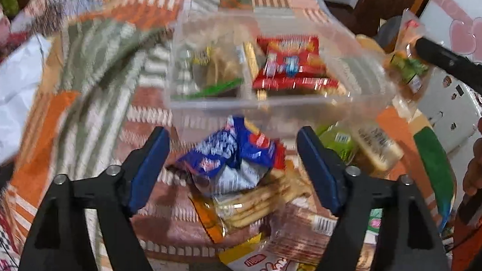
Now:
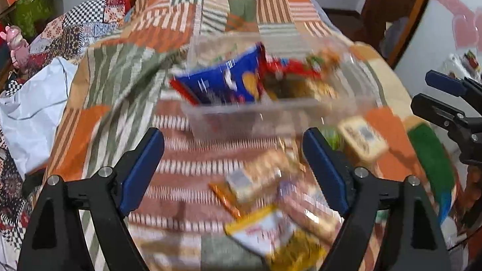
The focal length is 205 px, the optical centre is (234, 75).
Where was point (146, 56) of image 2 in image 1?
[125, 34]
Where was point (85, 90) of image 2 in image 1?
[56, 72]
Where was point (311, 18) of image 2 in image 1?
[311, 6]
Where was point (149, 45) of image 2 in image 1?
[130, 21]
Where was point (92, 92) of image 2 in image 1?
[63, 75]
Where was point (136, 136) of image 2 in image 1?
[108, 130]
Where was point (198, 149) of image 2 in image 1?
[183, 151]
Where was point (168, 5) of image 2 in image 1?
out of view
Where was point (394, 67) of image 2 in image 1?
hidden
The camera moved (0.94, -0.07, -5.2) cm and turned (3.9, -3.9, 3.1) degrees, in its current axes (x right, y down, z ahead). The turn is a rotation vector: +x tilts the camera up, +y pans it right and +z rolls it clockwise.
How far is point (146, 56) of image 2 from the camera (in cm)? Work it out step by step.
In image 1: (125, 34)
Lens distortion: too large to triangulate
Estimated depth ≈ 32.4 cm
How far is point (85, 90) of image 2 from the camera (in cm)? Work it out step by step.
In image 1: (56, 72)
Lens distortion: too large to triangulate
Estimated depth ≈ 32.5 cm
